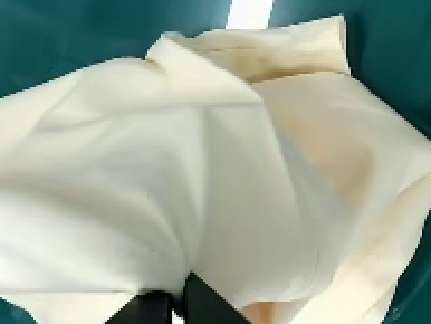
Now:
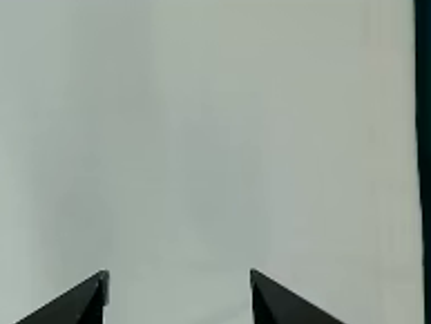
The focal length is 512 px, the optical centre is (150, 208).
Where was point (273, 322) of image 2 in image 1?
on the gripper
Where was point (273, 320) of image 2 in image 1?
on the gripper
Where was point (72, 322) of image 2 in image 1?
on the gripper
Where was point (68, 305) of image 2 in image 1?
on the gripper
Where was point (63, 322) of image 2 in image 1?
on the gripper
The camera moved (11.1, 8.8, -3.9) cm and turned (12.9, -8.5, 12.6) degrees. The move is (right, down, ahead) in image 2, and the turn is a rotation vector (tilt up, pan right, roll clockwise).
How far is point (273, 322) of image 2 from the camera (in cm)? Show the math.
In image 1: it moves with the camera, so can't triangulate
Estimated depth: about 15.1 cm
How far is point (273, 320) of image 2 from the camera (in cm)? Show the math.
In image 1: it moves with the camera, so can't triangulate
Estimated depth: about 15.1 cm
